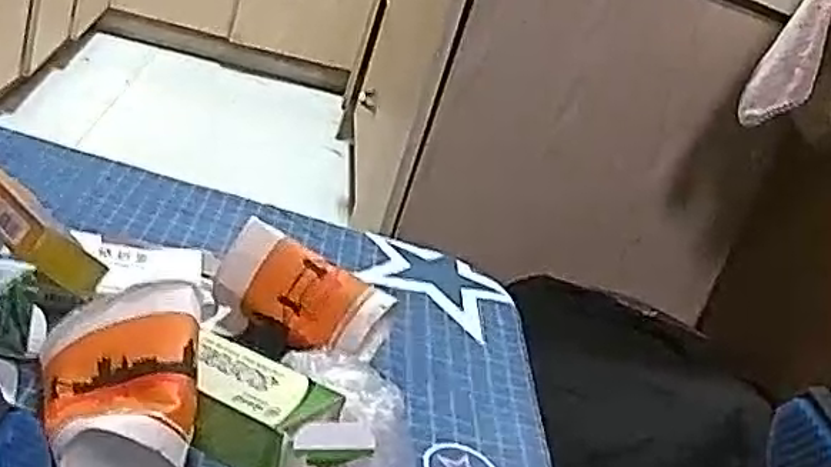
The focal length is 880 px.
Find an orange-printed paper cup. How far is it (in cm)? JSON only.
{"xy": [272, 273], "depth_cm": 46.1}
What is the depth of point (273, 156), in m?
2.149
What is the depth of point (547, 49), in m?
1.159
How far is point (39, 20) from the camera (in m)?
1.919
